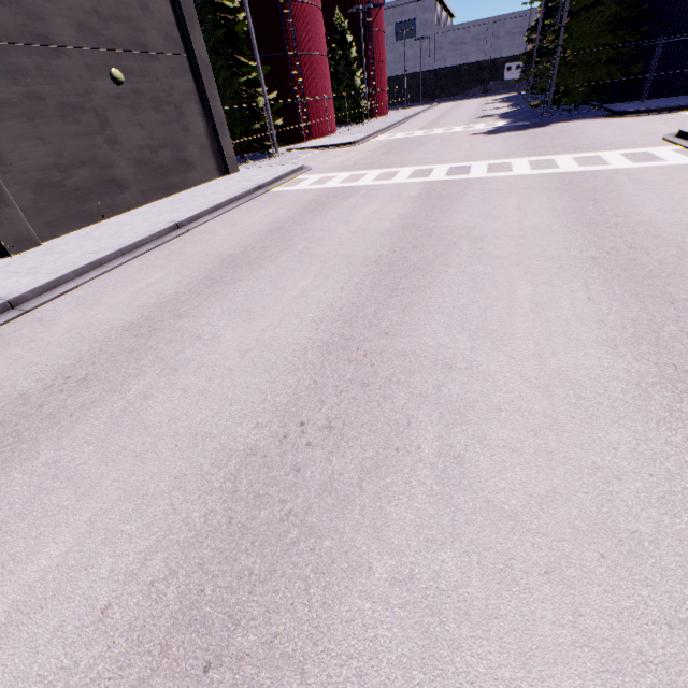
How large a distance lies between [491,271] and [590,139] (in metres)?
14.1

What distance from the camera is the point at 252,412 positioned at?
3885 mm

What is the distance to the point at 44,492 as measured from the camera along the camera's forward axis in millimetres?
3346

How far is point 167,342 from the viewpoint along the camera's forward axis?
5391 mm

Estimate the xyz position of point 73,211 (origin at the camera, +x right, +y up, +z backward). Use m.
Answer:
(-9.12, 4.48, -11.61)

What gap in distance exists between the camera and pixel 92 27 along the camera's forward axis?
11.6m

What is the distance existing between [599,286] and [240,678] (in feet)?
19.9

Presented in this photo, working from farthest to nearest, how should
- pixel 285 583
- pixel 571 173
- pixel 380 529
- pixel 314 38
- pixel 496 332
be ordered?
pixel 314 38 → pixel 571 173 → pixel 496 332 → pixel 380 529 → pixel 285 583

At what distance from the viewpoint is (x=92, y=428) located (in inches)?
158

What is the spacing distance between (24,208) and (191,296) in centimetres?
821

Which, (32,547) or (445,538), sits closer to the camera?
(445,538)

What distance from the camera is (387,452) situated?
3223 millimetres

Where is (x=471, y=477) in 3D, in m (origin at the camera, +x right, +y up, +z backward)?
(1.08, -1.13, -2.91)

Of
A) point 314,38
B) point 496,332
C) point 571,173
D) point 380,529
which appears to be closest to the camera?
point 380,529

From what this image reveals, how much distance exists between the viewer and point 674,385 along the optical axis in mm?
3426

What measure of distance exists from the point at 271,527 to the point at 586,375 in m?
3.50

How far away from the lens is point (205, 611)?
7.75ft

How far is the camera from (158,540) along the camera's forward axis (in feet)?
9.23

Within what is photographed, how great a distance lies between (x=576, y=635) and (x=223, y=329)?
5.17 metres

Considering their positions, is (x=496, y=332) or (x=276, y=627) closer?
(x=276, y=627)

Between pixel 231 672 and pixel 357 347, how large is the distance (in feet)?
10.9

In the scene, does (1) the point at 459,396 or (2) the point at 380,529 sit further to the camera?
(1) the point at 459,396

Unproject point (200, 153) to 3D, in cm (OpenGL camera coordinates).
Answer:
(-686, 913, -1645)
